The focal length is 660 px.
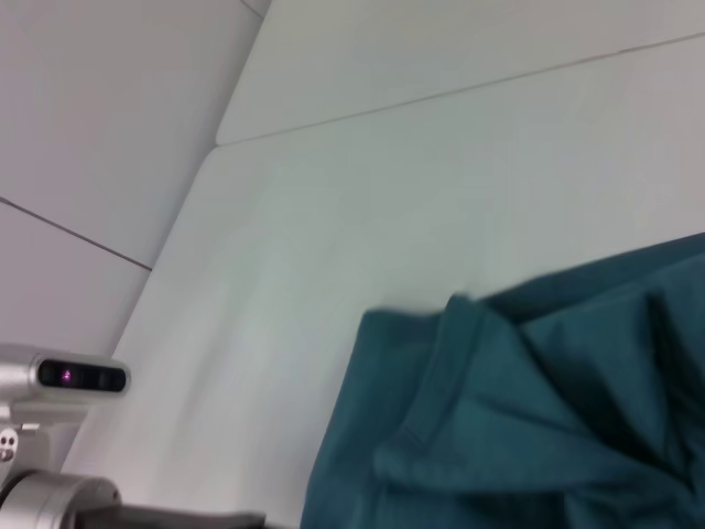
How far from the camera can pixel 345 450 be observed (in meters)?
0.450

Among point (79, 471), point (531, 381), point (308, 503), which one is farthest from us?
point (79, 471)

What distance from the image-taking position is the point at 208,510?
0.557 m

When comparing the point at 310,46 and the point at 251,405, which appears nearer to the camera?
the point at 251,405

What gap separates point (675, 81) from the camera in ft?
1.295

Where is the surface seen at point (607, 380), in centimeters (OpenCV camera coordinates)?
(12.5, 5.7, 33.8)

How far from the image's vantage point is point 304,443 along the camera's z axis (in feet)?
1.635

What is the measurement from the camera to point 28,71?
2.681ft

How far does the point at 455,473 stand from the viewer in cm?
36.8

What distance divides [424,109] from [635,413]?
332 millimetres

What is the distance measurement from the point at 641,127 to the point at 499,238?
10.7 cm

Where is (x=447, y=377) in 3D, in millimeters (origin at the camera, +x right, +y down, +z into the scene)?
(56, 69, 422)

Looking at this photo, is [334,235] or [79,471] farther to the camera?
[79,471]

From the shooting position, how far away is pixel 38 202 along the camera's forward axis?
0.842m

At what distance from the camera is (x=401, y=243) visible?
1.690 feet

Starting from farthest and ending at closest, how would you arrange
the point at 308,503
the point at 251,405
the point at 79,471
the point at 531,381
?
the point at 79,471, the point at 251,405, the point at 308,503, the point at 531,381

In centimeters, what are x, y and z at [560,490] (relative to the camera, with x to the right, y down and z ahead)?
(9.9, 10.9, 33.0)

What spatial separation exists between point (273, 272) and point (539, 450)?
0.363 metres

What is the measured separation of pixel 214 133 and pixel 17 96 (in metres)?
0.255

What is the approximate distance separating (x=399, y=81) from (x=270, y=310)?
9.61 inches

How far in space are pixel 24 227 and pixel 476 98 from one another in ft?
1.970

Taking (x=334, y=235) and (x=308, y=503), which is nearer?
(x=308, y=503)

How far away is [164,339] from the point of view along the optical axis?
77.5cm
